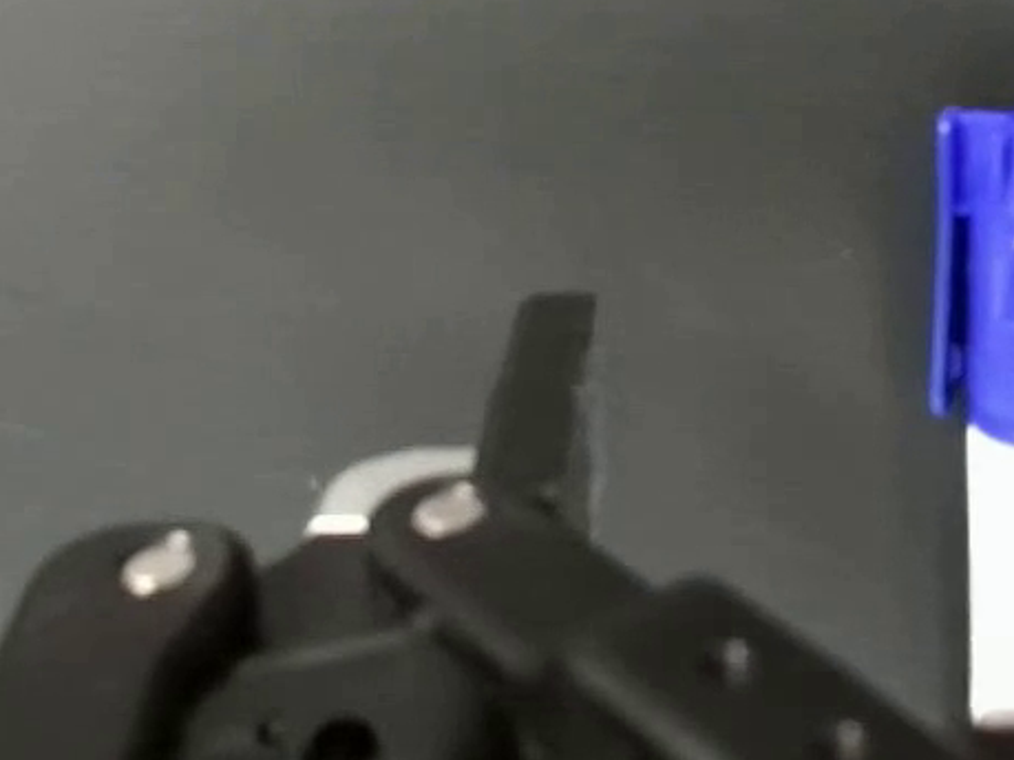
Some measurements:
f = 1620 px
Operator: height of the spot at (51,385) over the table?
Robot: 0.0 cm
